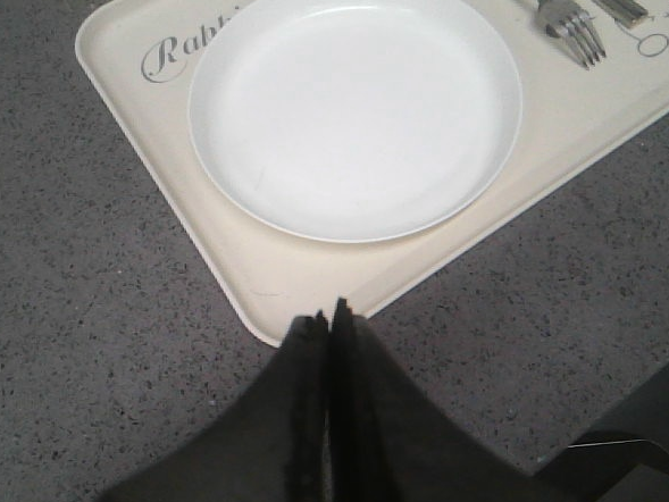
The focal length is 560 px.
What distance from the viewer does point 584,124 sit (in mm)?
314

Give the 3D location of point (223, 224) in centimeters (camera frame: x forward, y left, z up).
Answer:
(30.2, 6.1, 1.5)

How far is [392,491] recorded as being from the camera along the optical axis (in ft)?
0.20

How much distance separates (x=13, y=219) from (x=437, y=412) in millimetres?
306

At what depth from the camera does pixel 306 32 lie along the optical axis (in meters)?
0.35

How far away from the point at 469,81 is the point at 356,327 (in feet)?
0.84

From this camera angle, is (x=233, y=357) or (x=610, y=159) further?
(x=610, y=159)

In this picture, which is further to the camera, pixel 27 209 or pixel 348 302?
pixel 27 209

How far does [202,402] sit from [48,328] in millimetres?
91

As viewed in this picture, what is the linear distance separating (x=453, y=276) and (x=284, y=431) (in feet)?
0.72

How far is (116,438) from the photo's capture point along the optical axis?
0.26 metres

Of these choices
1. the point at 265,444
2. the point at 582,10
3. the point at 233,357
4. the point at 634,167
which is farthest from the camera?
the point at 582,10

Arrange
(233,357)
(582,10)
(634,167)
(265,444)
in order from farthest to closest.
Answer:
(582,10)
(634,167)
(233,357)
(265,444)

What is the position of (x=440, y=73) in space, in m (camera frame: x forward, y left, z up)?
(0.333, -0.064, 0.107)

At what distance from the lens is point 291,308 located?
0.922ft

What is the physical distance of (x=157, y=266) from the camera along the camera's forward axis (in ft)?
0.97

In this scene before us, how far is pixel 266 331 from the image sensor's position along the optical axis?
274 millimetres

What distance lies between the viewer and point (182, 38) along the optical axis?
0.36m

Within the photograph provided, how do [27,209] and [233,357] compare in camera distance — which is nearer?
[233,357]

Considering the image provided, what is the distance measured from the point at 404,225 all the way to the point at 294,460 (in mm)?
231

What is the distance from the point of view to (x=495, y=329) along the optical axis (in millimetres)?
270

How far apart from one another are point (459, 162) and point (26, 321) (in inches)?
9.54

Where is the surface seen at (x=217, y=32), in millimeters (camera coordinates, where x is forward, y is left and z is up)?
(332, 70, 132)
